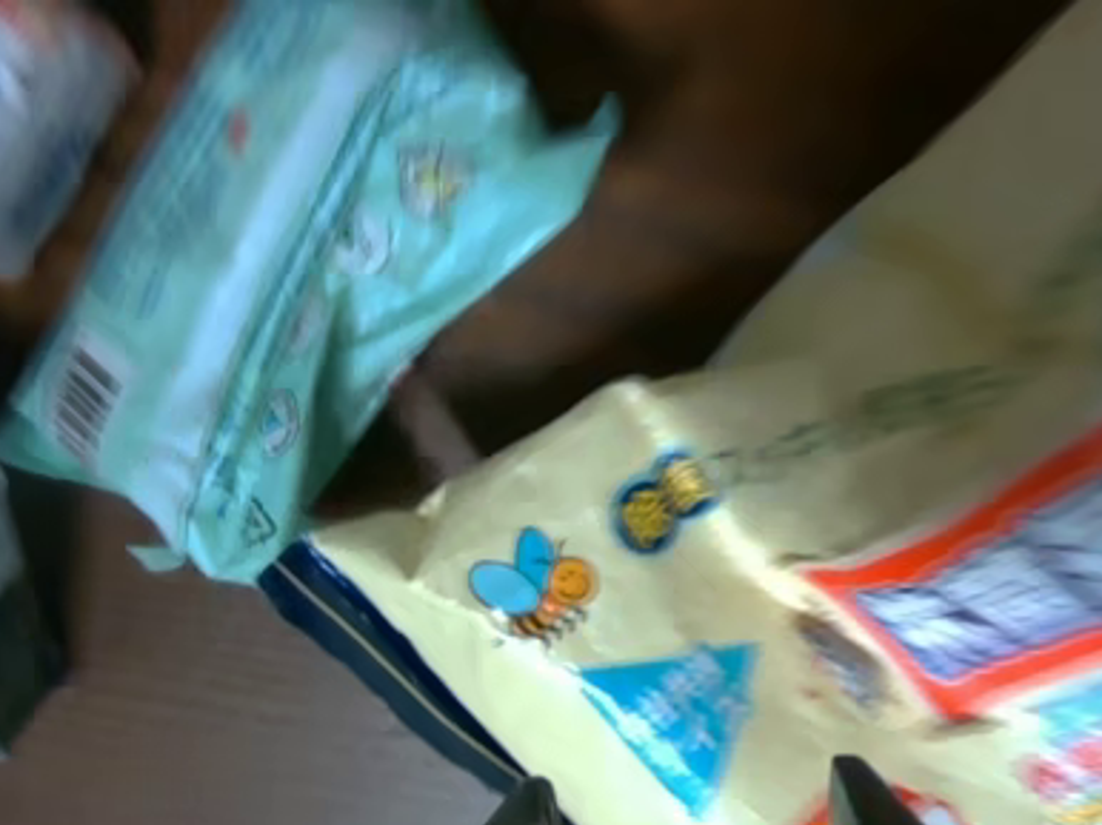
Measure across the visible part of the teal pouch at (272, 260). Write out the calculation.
Actual span ≈ 5.8 cm
Edges: (141, 168), (412, 358)
Span in pixels = √((412 - 141)² + (358 - 168)²) = 331 px
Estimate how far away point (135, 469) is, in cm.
16.0
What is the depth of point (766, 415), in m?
0.138
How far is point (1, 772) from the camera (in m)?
0.215
